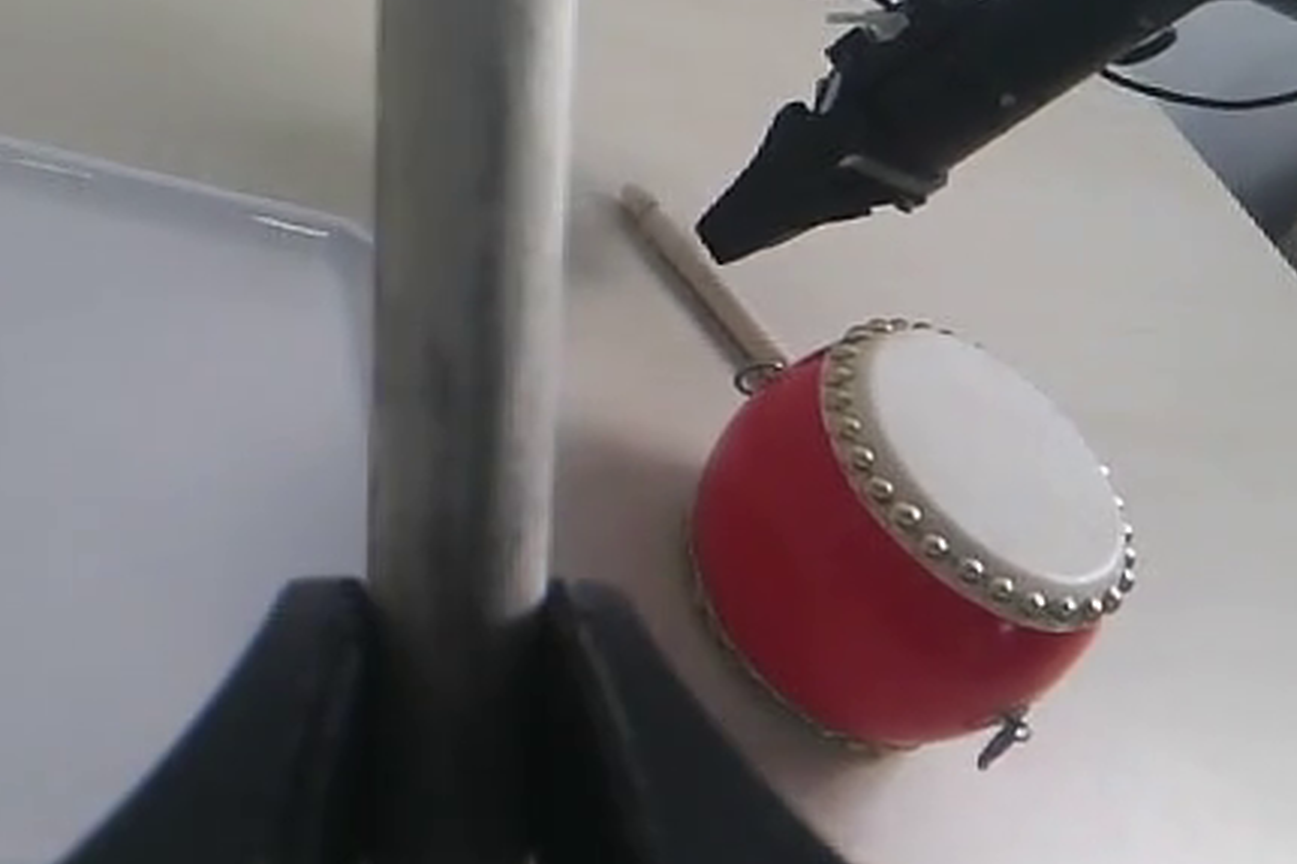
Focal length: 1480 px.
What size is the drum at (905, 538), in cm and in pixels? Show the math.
Physical size ≈ 14.2 cm
Edge pixels: (787, 702), (1021, 381)
Size in the image = √((1021 − 787)² + (702 − 381)²) = 397 px
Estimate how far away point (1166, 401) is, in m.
0.791
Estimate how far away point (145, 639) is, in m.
0.433
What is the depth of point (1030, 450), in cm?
51.2
